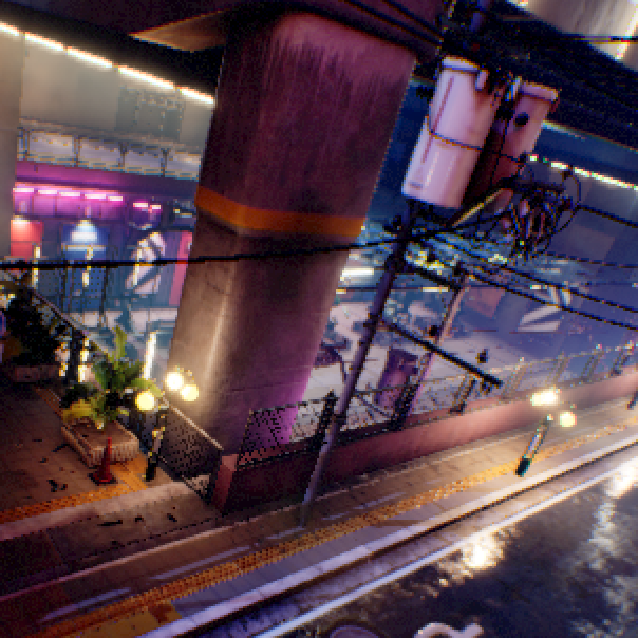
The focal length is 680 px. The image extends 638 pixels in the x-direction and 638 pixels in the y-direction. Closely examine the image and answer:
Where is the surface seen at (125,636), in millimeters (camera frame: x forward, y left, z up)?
(8440, 2664, -4379)

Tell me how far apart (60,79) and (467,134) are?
49334 millimetres

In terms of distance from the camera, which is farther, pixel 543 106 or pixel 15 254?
pixel 15 254

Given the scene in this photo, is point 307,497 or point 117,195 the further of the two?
point 117,195

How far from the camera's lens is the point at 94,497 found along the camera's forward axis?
1089 cm

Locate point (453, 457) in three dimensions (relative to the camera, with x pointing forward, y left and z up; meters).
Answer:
(17.20, -3.32, -3.59)

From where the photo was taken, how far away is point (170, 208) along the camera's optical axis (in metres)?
31.9

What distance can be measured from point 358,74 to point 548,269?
42.6 metres

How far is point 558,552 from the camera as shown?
14688mm

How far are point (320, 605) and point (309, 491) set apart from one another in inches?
84.6

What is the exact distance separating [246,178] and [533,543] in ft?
32.0

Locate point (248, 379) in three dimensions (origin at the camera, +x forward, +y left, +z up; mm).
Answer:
(13364, 1443, -1258)

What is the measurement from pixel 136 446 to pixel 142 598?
3.58 meters

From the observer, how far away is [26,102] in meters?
50.2

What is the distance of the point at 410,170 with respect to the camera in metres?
9.61

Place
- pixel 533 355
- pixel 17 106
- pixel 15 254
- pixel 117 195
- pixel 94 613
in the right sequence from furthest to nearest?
pixel 533 355, pixel 117 195, pixel 15 254, pixel 17 106, pixel 94 613

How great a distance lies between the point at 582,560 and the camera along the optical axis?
14641 mm

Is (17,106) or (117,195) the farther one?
(117,195)

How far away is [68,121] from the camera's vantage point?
174 ft

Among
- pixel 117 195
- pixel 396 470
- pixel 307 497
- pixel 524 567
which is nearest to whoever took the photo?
pixel 307 497

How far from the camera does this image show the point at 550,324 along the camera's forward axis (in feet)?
167

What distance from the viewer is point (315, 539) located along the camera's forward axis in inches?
473

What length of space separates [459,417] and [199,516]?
26.2ft
